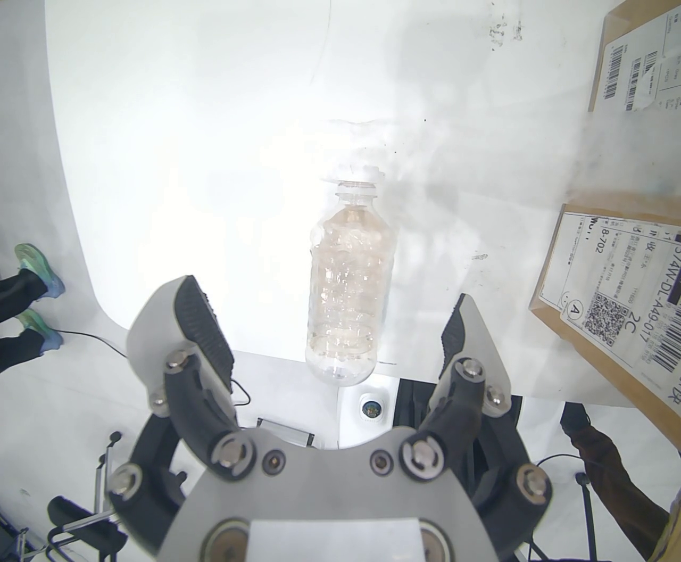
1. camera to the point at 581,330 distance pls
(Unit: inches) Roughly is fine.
7 inches.
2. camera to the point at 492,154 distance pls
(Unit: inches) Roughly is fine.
8 inches.
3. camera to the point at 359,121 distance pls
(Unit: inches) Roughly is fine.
8 inches.
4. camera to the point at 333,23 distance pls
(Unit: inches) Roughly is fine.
7 inches.
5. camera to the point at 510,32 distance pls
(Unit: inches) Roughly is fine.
6 inches.
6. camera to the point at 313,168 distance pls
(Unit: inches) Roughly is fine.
9 inches.
